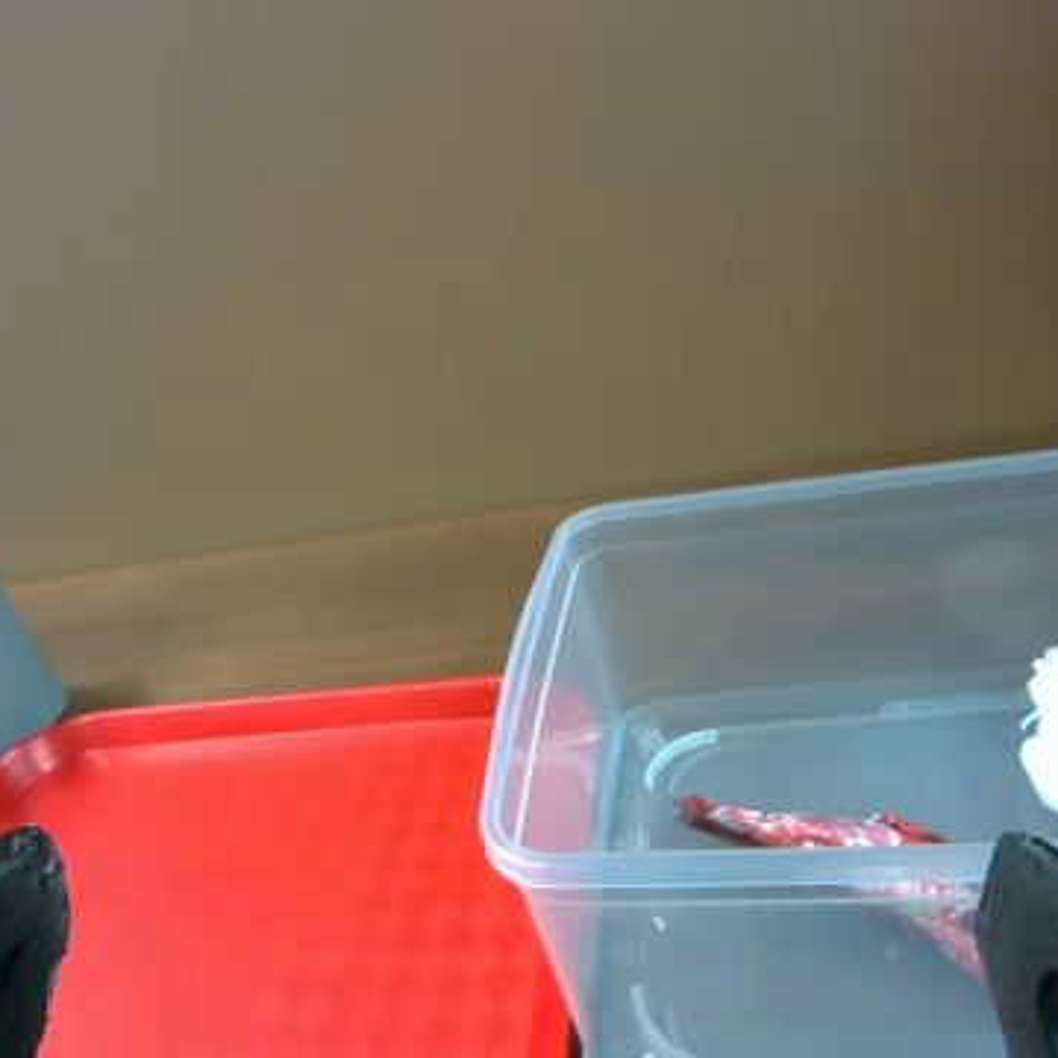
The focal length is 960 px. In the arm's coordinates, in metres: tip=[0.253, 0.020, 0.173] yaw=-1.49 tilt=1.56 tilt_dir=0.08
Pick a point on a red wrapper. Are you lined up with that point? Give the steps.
Red wrapper: pixel (938, 906)
Where the gripper would land, going straight down: below the image
Gap right in the image ~ 0.067 m
Gap up in the image ~ 0.072 m
Image right, in the arm's axes = (cos(yaw), sin(yaw)) = (cos(-1.49), sin(-1.49)) = (0.081, -0.997)
Image up, in the arm's axes = (-sin(yaw), cos(yaw)) = (0.997, 0.081)
Move = gap right * image right + gap up * image up = 0.067 * (0.081, -0.997) + 0.072 * (0.997, 0.081) = (0.077, -0.061) m
Target = tip + move = (0.253, 0.020) + (0.077, -0.061) = (0.330, -0.041) m
Length of the move = sqrt(0.077**2 + (-0.061)**2) = 0.098 m
Lined up (within 0.02 m)? 0.098 >= 0.02, so no
